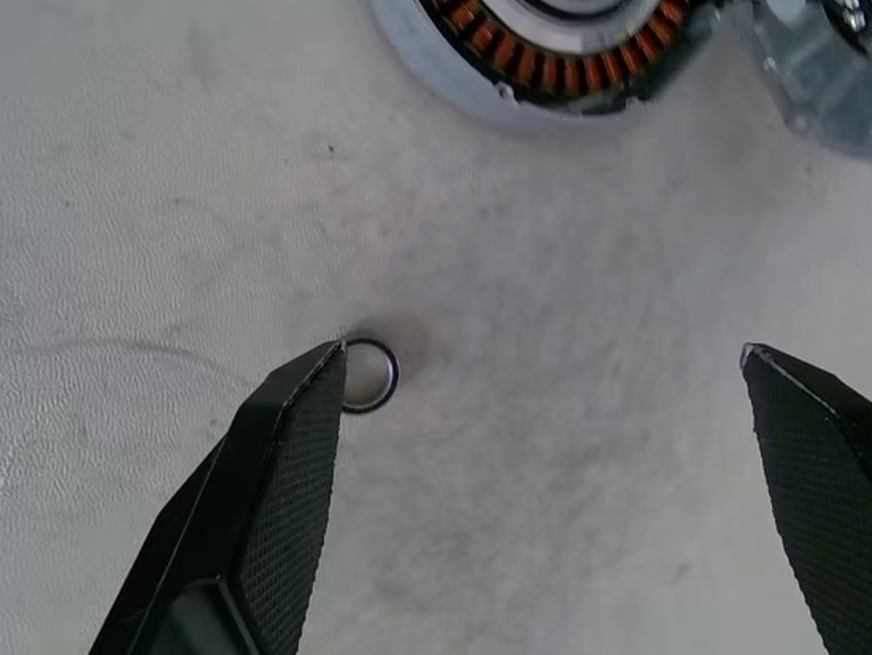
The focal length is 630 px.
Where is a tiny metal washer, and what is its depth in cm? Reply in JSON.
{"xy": [364, 348], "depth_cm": 14.0}
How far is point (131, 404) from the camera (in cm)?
12.1
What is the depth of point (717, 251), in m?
0.178
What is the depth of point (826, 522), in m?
0.080
